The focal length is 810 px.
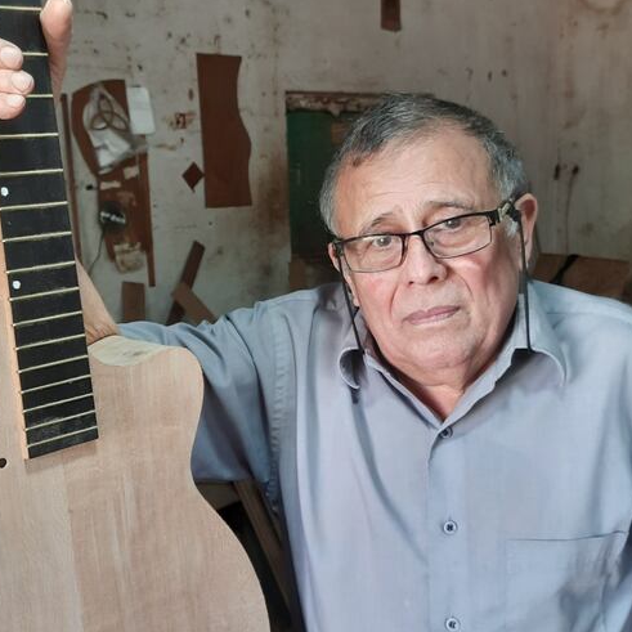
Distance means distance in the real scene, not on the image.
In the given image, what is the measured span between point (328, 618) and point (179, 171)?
2.83m

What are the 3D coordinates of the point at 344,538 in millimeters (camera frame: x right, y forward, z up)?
(39, 1090, -306)

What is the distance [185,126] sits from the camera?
365 cm

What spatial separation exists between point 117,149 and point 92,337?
8.93ft

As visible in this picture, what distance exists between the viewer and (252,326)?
1.19 meters

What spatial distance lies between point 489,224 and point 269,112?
3.10 m

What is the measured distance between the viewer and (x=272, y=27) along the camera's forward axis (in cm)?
399

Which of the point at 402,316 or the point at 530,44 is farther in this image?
the point at 530,44

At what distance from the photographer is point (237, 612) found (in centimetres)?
90

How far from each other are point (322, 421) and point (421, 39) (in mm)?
4117

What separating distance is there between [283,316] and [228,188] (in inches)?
108

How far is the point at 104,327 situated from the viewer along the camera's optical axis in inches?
33.1

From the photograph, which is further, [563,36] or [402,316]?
[563,36]

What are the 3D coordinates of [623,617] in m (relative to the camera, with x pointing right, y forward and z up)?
(0.43, 1.13, -0.43)

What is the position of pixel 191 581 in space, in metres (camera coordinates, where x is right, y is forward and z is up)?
(-0.14, 0.86, -0.29)

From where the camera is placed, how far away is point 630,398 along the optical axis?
110 cm

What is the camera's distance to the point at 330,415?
1.14 meters

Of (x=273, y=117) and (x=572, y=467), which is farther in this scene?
(x=273, y=117)

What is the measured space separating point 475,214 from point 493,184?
0.06 meters

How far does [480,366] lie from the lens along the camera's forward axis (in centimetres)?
113

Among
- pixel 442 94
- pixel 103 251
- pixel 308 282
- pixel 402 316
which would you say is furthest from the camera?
pixel 442 94

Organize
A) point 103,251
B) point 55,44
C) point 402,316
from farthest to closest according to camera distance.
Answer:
point 103,251, point 402,316, point 55,44

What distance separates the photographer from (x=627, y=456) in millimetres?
1084
